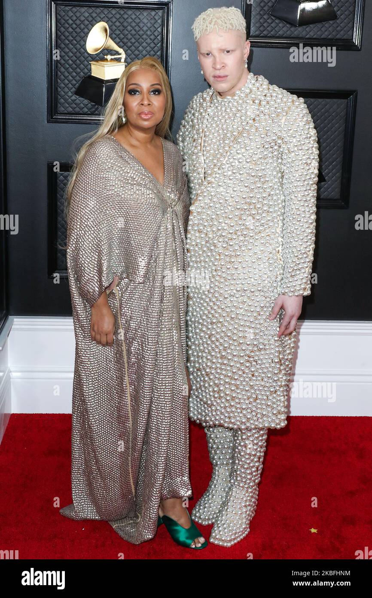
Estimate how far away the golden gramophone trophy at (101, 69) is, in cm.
283.4
